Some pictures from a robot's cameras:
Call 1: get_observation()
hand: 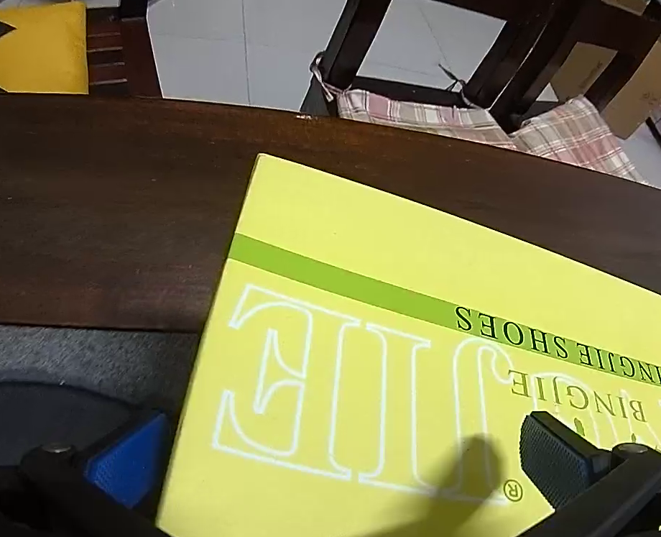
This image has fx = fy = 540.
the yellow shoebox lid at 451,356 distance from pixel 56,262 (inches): 11
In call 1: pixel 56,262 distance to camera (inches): 13
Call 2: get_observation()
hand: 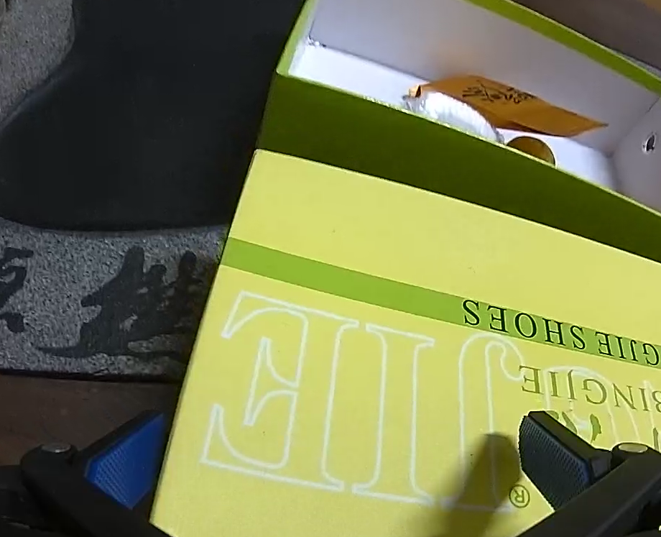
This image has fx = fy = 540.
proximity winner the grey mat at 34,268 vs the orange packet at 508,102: grey mat
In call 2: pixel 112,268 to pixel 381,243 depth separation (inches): 3
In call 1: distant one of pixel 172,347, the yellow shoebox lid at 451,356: pixel 172,347
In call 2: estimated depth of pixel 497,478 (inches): 5
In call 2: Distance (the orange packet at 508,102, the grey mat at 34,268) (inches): 12
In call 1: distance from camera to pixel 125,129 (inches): 16
